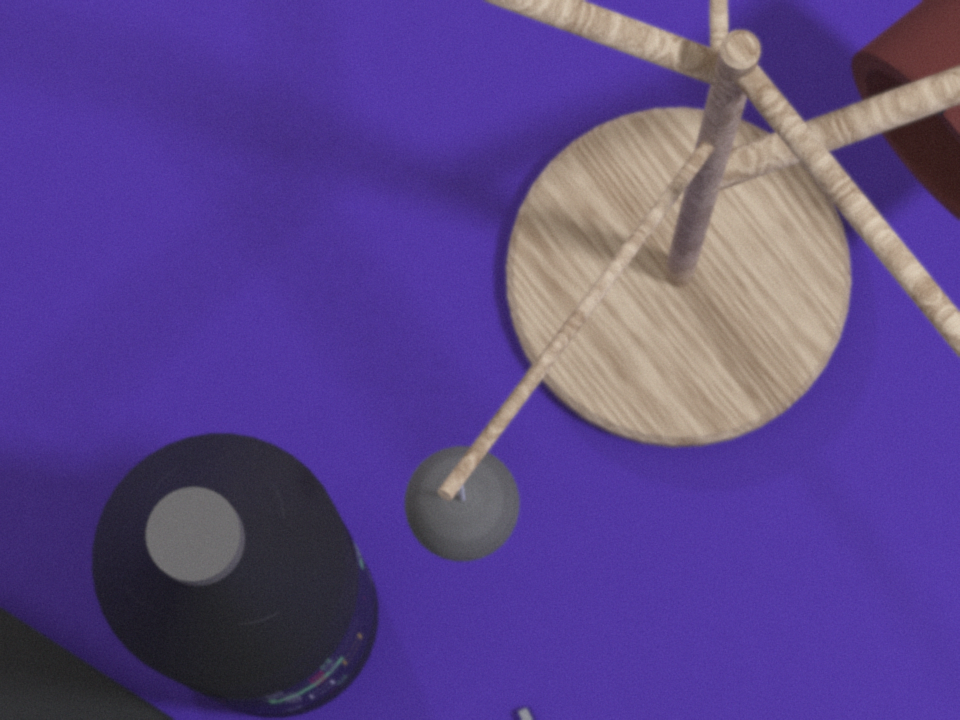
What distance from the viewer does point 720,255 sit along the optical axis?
1223mm

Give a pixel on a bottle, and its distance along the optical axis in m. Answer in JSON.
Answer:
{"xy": [235, 576], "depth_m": 0.929}

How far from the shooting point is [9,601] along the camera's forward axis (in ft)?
3.990

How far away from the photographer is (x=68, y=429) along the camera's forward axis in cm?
122.8

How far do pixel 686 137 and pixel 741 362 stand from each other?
10.1 centimetres

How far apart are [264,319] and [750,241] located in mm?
212

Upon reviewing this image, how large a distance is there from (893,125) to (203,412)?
1.133 feet

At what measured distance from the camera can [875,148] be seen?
49.00 inches

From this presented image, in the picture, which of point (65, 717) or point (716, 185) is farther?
point (65, 717)

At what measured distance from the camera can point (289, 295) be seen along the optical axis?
4.058ft

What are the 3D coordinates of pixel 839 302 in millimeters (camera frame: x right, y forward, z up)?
(154, 1219, 25)

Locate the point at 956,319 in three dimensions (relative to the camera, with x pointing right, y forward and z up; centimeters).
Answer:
(14.6, 87.4, 1.2)

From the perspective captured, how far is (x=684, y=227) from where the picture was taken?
43.73 inches

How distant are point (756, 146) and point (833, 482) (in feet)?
0.741

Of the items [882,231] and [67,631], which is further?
[67,631]

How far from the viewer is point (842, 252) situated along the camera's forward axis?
1.223 meters

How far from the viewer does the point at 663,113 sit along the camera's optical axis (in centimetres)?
123.4
